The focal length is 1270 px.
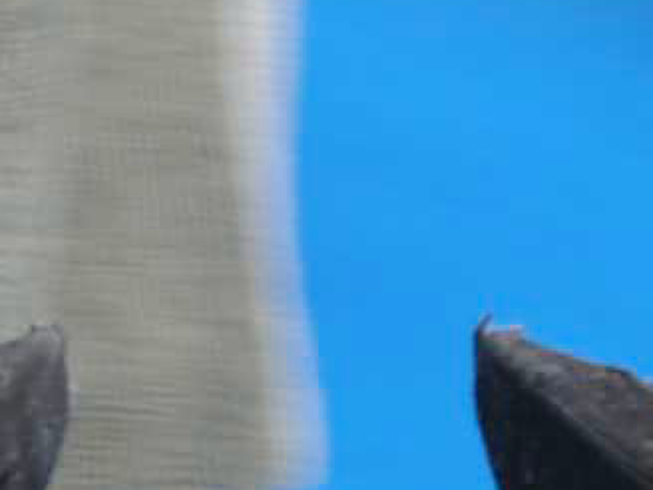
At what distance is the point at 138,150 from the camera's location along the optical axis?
22.4 cm

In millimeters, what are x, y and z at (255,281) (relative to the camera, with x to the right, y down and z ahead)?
(-13, 7, 224)

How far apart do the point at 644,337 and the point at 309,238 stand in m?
0.07

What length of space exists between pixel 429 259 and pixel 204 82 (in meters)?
0.05

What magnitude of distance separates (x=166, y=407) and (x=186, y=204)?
0.04 meters

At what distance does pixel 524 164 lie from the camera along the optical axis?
259 millimetres

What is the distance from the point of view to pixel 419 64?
10.19 inches

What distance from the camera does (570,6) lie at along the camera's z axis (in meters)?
0.28

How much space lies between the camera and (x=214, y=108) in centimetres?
23.2

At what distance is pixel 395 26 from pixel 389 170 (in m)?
0.03

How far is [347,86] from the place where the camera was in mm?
252

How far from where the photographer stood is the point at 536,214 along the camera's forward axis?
25.5cm

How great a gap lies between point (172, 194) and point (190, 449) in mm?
46

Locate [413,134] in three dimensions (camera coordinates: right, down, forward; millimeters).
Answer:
(17, -22, 253)

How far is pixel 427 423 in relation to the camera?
0.23 m

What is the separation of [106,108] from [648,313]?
113 millimetres

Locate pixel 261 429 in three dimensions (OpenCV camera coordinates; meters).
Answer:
(-0.011, 0.032, 0.216)

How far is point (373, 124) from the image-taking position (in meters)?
0.25
